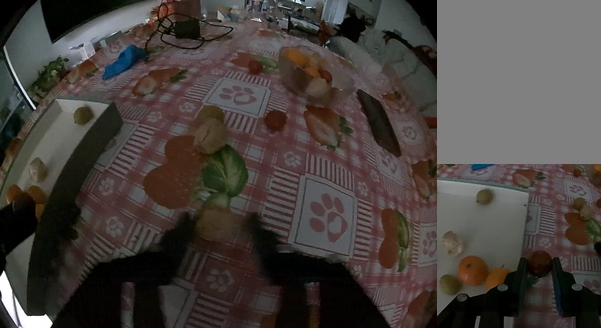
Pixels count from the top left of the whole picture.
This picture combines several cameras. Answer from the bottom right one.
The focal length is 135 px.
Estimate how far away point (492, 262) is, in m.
0.17
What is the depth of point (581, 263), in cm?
20.3
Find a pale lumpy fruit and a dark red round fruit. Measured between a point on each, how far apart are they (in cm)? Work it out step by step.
Pale lumpy fruit: pixel (452, 243), depth ≈ 14.9 cm
Dark red round fruit: pixel (539, 262), depth ≈ 10.8 cm
Offset across the image ≈ 11.3 cm
Depth offset = 14.9 − 10.8 = 4.1 cm
Distance = √(offset across the image² + depth offset²) = √(11.3² + 4.1²) = 12.0 cm
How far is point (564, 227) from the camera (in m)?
0.24
